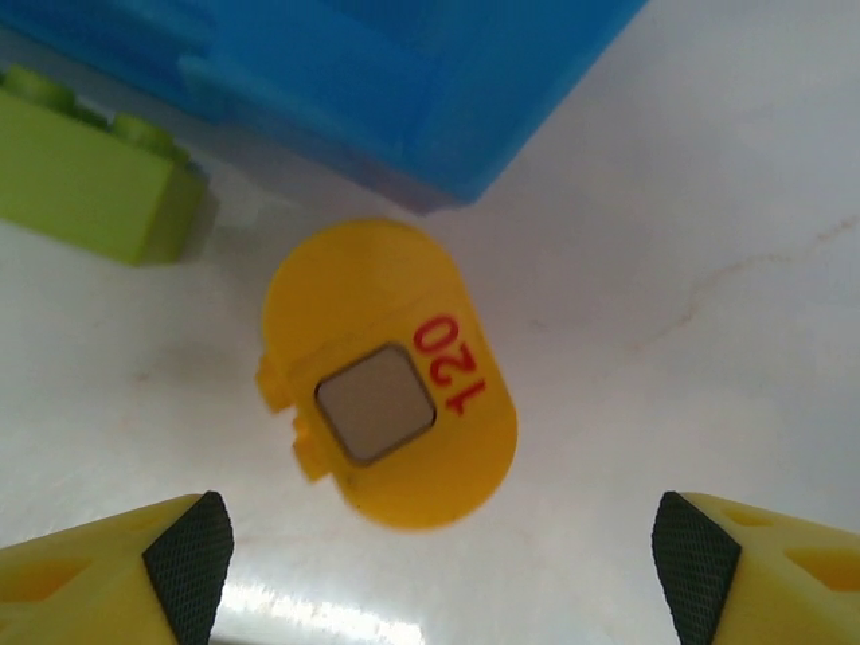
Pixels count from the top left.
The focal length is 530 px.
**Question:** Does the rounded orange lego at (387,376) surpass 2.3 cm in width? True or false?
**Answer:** True.

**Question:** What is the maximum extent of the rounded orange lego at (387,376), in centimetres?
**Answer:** Somewhere around 6.1 cm.

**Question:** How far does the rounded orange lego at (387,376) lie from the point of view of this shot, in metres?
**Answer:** That's 0.099 m.

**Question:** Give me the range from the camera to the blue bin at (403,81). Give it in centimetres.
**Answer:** Roughly 6.6 cm from the viewpoint.

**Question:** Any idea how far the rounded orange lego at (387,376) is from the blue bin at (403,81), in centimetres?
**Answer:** Best guess: 5.3 cm.

